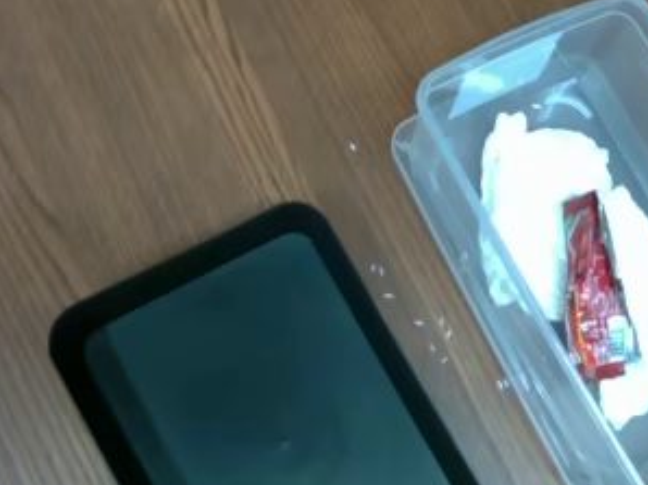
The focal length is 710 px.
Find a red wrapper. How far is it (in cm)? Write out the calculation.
Position in the image: (601, 342)
Endpoints: (564, 204), (611, 376)
Size in pixels = √((611 − 564)² + (376 − 204)²) = 178 px
True size ≈ 12.8 cm
Depth = focal length × true size / size in pixels = 710 × 12.8 / 178 = 51.1 cm
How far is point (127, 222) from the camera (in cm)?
47.5
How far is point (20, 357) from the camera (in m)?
0.444
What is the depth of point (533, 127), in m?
0.551
